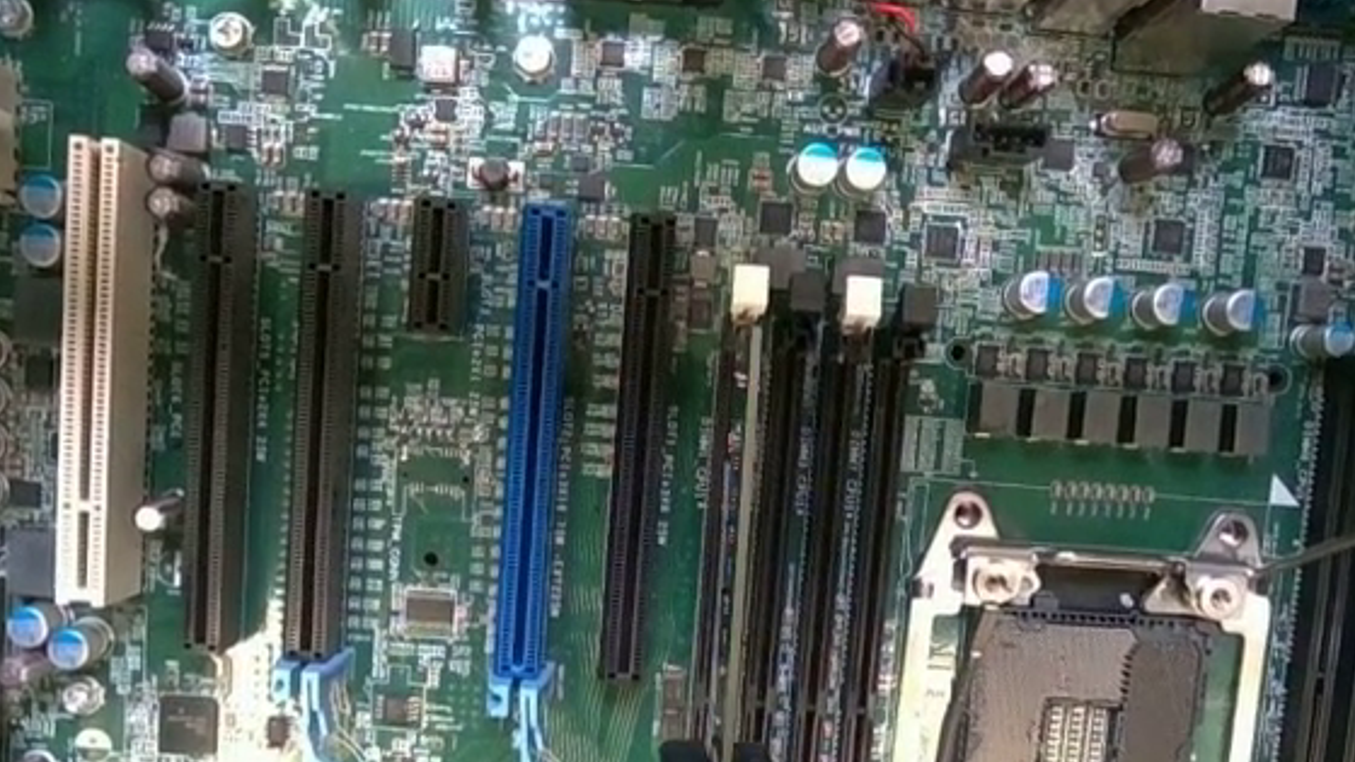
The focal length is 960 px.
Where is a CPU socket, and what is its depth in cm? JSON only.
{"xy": [1075, 736], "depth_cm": 19.6}
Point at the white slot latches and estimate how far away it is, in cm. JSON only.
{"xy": [746, 291], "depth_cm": 17.1}
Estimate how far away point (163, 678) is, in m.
0.19
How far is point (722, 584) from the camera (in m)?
0.19
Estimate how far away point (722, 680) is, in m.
0.19
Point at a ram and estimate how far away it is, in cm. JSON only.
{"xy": [736, 518], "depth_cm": 18.8}
